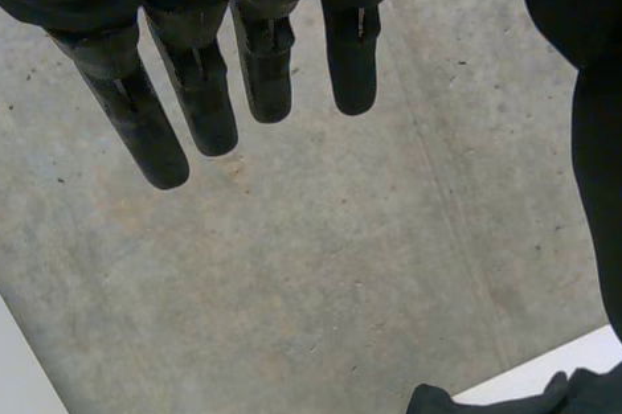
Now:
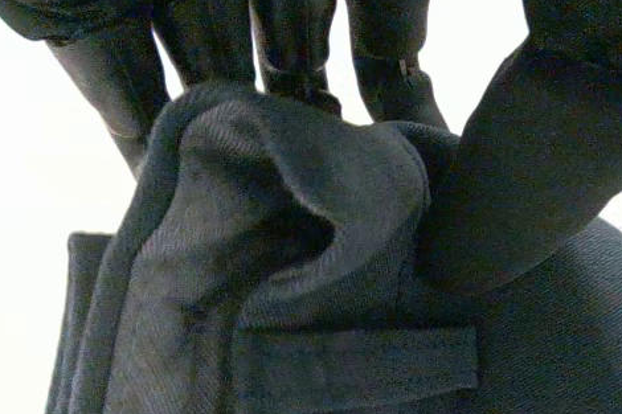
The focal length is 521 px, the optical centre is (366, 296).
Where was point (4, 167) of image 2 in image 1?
out of view
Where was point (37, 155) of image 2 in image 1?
out of view
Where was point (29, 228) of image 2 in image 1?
out of view
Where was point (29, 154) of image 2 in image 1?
out of view
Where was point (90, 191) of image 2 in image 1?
out of view
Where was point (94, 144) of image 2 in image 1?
out of view
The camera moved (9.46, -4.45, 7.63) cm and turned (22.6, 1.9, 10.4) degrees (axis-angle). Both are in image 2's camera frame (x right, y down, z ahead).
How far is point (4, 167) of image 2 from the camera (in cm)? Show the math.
In image 1: out of view, so can't triangulate
Estimated depth ≈ 62.9 cm
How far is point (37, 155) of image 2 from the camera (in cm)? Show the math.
In image 1: out of view, so can't triangulate
Estimated depth ≈ 64.0 cm
